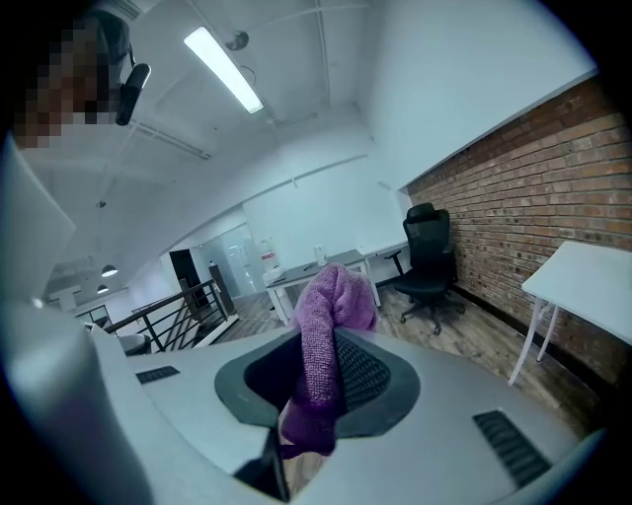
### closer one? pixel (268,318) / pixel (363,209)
pixel (363,209)

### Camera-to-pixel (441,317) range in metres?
1.16 m

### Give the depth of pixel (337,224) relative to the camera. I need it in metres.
2.24 m

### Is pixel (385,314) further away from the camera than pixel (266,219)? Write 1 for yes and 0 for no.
0

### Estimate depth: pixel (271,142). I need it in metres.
2.14 m

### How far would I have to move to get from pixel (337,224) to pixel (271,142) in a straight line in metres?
1.82 m

